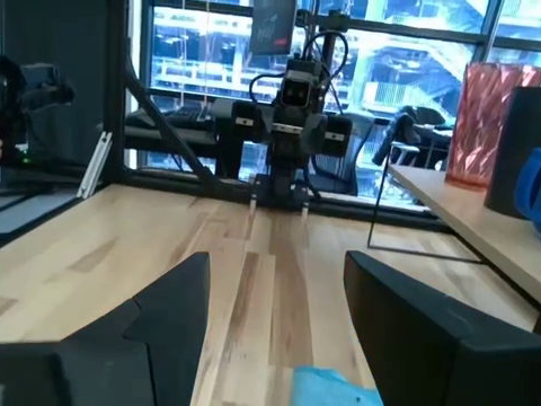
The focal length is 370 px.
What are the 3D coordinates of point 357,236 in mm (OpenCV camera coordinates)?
(162, 62, 697)

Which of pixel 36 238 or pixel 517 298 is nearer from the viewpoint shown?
pixel 36 238

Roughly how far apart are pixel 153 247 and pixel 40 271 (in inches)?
5.95

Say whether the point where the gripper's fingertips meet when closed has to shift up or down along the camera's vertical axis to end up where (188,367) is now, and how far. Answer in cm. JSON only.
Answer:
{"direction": "down", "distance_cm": 1.8}

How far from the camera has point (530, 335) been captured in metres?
0.062

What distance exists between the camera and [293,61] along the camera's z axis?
61.6cm

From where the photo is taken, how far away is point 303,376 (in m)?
0.316

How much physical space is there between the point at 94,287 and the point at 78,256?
8.2 cm

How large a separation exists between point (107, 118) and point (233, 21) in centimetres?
302.1

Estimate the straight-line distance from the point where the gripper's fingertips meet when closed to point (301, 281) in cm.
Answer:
40.2

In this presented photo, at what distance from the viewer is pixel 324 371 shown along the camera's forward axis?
324mm

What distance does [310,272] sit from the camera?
0.530 m

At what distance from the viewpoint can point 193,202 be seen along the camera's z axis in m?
0.735

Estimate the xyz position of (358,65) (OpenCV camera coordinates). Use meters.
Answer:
(0.803, -1.256, 3.403)

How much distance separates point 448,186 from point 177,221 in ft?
1.389

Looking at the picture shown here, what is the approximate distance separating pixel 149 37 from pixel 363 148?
7.554 ft

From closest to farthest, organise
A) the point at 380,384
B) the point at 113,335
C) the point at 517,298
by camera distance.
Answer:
the point at 113,335 < the point at 380,384 < the point at 517,298

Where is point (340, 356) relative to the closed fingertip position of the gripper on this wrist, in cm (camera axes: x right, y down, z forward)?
(6.7, 13.5, 25.9)

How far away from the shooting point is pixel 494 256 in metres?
0.305

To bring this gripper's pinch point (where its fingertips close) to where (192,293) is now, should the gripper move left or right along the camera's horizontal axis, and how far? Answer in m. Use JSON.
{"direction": "left", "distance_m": 0.021}

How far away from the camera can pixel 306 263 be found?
1.820 ft

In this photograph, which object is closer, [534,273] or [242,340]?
[534,273]

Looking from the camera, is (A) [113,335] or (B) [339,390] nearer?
(A) [113,335]

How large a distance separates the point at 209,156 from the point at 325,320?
2.546ft

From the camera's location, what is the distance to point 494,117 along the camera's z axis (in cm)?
49.6

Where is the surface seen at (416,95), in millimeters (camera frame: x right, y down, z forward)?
(1340, -995, 3464)

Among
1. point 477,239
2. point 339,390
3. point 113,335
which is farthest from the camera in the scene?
point 477,239
